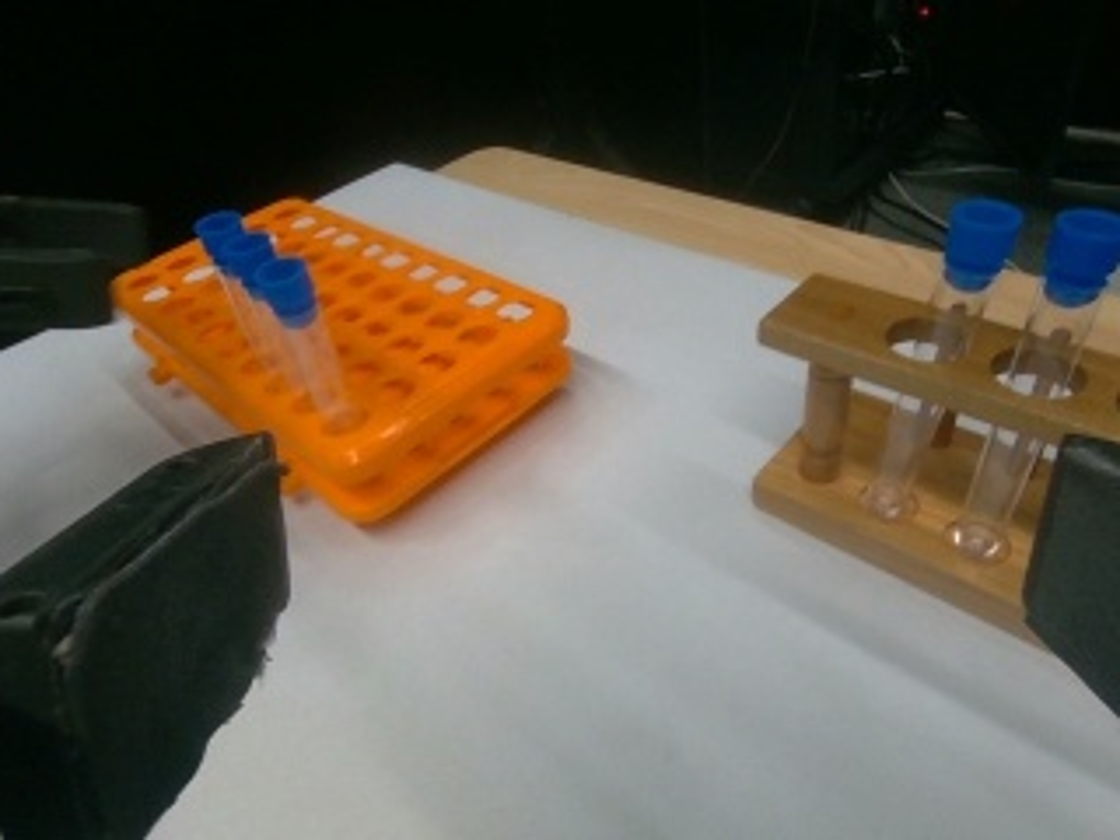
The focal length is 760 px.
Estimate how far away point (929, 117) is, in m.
1.893
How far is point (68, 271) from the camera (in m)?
0.235
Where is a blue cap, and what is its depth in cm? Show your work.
Location: (988, 218)
Edges: (977, 287), (988, 200)
Size in the image = sqrt((988 - 977)^2 + (287 - 200)^2) = 88 px
Physical size ≈ 2.2 cm
Distance = focal length * physical size / size in the image = 760 * 2.2 / 88 = 19.0 cm
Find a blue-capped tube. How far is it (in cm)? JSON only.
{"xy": [281, 278], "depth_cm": 24.3}
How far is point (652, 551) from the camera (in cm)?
28.2
